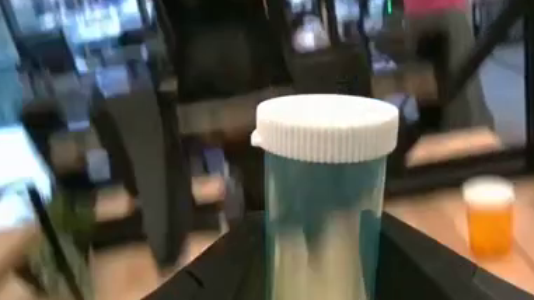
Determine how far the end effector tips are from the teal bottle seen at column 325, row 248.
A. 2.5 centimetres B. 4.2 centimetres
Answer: A
